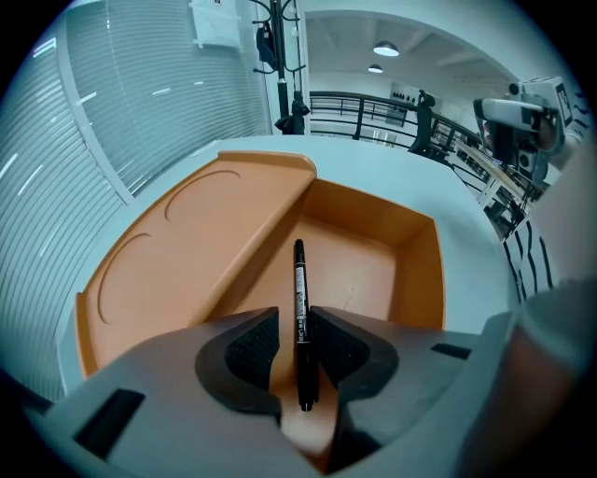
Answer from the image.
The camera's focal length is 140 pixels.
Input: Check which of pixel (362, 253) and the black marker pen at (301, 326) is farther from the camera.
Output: Probably pixel (362, 253).
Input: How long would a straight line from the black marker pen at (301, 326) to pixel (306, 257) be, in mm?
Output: roughly 66 millimetres
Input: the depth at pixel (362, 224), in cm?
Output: It's about 14.2 centimetres away.
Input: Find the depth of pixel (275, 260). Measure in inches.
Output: I'd say 5.5 inches.
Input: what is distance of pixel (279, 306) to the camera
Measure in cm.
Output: It's roughly 11.5 centimetres from the lens.
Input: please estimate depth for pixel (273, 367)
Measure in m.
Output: Looks like 0.088 metres.
